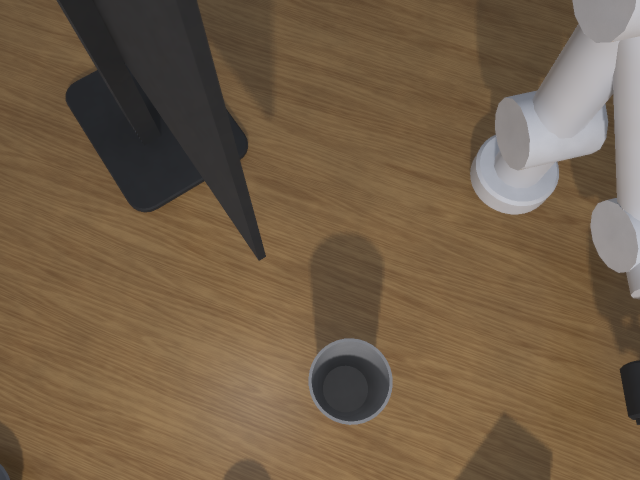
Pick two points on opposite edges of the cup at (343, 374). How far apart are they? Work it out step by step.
Real span: about 8.1 cm
Opposite edges: (320, 351), (380, 411)
Apparent span = sqrt((380 - 320)^2 + (411 - 351)^2) = 85 px
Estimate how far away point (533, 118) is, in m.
0.566
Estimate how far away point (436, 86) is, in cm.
77.4
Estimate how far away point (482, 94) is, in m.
0.770
